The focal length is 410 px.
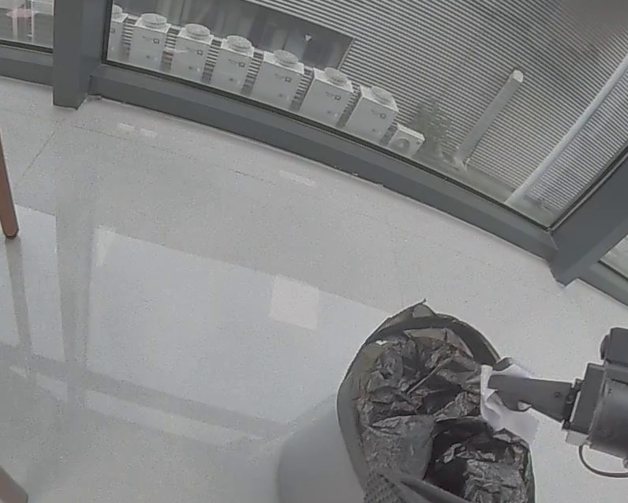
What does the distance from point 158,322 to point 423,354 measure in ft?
1.209

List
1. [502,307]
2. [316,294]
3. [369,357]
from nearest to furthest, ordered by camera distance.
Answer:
[369,357] < [316,294] < [502,307]

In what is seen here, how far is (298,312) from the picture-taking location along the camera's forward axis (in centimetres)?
71.4

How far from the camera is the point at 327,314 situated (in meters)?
0.740

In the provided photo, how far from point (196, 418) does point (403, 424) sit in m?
0.281

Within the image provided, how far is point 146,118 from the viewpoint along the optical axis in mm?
862

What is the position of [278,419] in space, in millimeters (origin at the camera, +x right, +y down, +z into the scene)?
(-41, 242, 574)

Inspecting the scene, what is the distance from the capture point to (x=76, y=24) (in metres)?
0.652

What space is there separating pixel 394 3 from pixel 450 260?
0.581 metres

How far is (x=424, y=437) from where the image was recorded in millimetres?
388

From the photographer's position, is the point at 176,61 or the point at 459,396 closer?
the point at 459,396

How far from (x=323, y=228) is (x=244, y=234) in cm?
18.9

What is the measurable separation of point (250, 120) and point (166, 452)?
0.738 m

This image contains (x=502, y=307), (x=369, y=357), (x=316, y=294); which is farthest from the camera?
(x=502, y=307)

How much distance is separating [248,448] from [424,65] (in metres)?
0.888

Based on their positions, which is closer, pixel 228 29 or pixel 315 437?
pixel 315 437

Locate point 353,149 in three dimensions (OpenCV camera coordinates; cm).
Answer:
(10.2, -24.9, 104.4)

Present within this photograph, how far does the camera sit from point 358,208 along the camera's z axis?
980mm

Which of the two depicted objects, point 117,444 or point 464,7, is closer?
point 117,444

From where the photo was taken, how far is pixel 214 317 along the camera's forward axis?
62.8 centimetres

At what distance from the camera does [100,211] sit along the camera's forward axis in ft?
2.131

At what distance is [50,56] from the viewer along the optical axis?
77.8 centimetres

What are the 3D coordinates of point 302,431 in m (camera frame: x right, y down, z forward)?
(-0.005, 0.243, 0.544)
